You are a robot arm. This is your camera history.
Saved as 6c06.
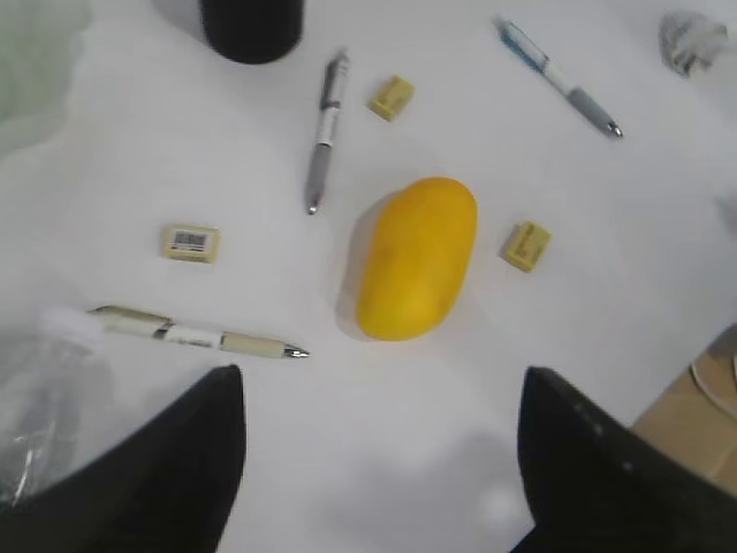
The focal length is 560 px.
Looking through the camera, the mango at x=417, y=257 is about 34.3 centimetres away.
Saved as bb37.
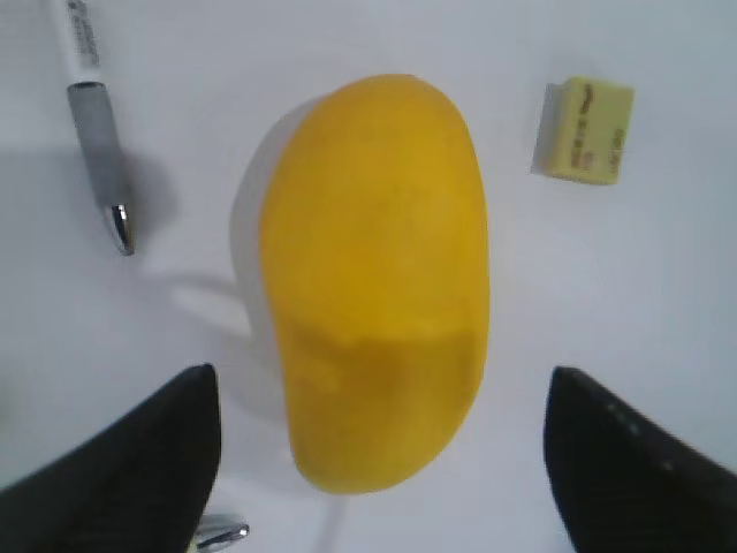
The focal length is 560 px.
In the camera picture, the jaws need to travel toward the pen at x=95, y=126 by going up.
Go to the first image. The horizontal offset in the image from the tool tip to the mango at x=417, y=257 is 2.5 centimetres to the right.
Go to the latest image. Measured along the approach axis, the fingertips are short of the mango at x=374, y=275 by 3.1 centimetres.
